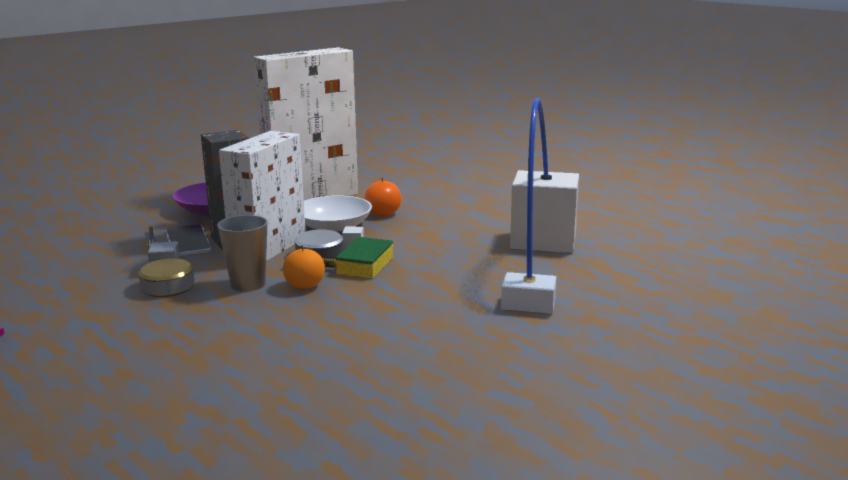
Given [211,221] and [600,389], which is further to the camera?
[211,221]

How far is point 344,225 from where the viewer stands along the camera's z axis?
1605mm

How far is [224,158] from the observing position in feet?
4.730

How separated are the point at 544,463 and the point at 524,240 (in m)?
0.638

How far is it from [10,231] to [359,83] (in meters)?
1.601

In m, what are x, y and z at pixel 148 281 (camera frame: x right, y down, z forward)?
(-0.434, 0.065, 1.358)

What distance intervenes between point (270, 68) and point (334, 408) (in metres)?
0.824

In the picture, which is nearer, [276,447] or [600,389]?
[276,447]

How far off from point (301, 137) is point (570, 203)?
57.6 centimetres

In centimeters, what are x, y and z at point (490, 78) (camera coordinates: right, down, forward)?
(24.1, -58.6, 312.4)

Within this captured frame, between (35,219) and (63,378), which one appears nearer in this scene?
(63,378)

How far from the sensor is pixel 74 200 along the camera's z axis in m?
1.834

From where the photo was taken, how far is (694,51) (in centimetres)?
367.2

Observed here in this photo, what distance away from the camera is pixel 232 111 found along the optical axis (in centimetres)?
264.3

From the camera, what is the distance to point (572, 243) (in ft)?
4.981

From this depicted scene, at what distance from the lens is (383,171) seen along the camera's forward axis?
2.019m

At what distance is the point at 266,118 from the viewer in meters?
1.700
